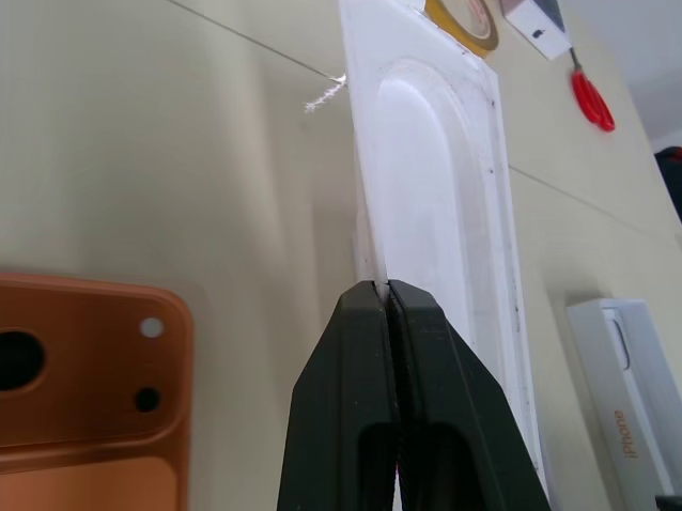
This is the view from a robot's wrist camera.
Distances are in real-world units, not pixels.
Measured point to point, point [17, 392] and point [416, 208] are 128 mm apart.
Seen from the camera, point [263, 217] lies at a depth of 180 mm.
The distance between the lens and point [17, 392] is 107 mm.
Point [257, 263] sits 172 mm from the camera.
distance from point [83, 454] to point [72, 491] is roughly 9 mm
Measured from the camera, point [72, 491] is 108 mm away.
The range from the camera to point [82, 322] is 119 mm.
